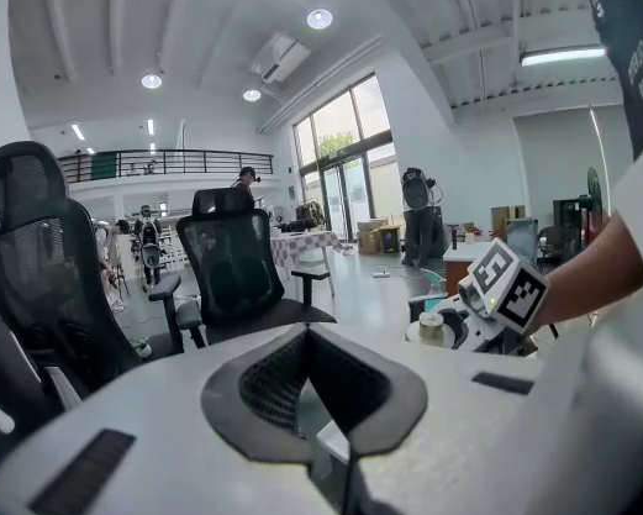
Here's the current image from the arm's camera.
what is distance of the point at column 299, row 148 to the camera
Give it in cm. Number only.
567.3

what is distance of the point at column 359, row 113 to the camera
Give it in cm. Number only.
406.6

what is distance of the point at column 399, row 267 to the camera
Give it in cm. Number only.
292.0

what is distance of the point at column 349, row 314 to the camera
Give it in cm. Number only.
178.3

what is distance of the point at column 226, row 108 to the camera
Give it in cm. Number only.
470.7

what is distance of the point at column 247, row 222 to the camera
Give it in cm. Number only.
100.2

